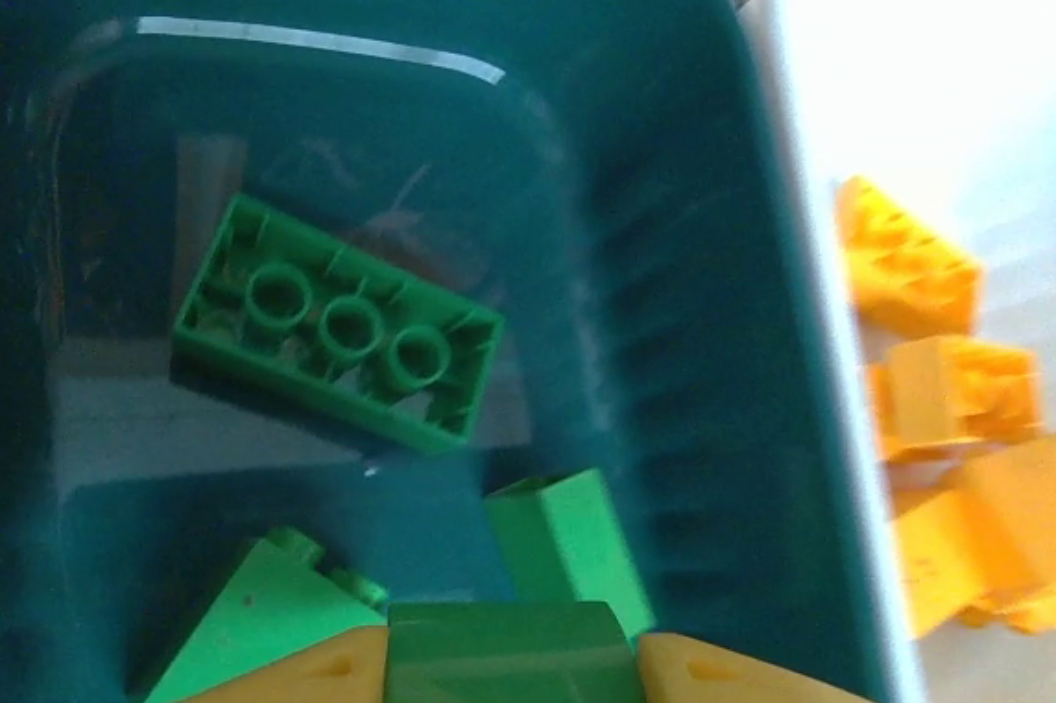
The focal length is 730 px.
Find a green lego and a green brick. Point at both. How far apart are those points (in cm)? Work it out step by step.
Green lego: at (290, 309), depth ≈ 15.5 cm
Green brick: at (556, 528), depth ≈ 15.7 cm
Gap in the image plane ≈ 7.3 cm
Depth gap = 15.7 - 15.5 = 0.2 cm
Total distance = sqrt(gap in the image plane^2 + depth gap^2) = sqrt(7.3^2 + 0.2^2) = 7.3 cm
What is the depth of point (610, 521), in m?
0.16
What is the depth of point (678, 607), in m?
0.19
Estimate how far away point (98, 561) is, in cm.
14.4
